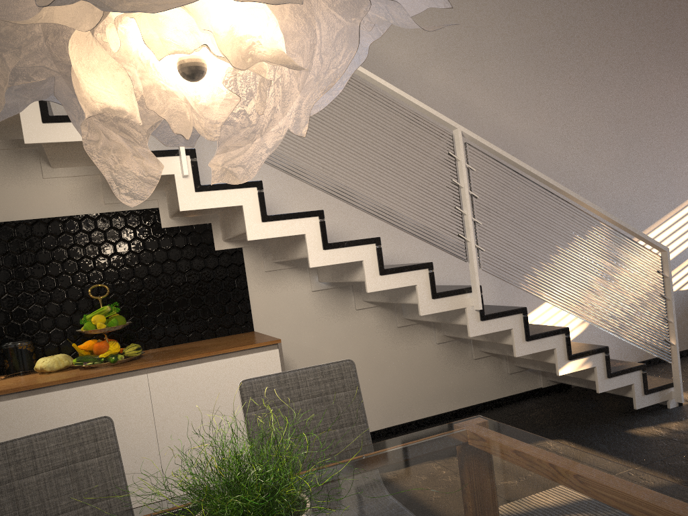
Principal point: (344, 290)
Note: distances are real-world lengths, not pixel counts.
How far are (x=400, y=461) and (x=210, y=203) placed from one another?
1.64 meters

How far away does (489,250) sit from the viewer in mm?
3307

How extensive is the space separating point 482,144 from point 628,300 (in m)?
1.40

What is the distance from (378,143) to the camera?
305cm

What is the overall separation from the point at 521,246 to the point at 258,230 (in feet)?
4.97

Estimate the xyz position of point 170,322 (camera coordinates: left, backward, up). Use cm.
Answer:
(104, -356, -19)

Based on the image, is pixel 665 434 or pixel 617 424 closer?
pixel 665 434

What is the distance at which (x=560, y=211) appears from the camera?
3495 mm

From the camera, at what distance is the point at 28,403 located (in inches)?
108

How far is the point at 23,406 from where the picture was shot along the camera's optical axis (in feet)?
9.00

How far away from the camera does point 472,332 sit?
3335mm

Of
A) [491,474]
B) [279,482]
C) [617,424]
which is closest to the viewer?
[279,482]

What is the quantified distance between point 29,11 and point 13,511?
4.11ft

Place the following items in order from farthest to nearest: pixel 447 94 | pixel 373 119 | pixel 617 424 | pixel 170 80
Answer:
pixel 447 94 > pixel 617 424 > pixel 373 119 > pixel 170 80

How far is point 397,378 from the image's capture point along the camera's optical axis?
13.7 feet

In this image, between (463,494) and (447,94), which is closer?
(463,494)

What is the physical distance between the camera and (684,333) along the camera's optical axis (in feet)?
17.2

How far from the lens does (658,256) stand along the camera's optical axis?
3800mm

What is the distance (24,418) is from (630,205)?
15.3 ft

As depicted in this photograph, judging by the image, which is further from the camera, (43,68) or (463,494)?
(463,494)

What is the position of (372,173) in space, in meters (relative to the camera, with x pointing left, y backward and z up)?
(-0.15, -3.03, 0.60)

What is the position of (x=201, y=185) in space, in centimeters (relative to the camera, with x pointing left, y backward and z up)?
(66, -275, 49)

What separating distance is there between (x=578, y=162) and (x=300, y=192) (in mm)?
2360
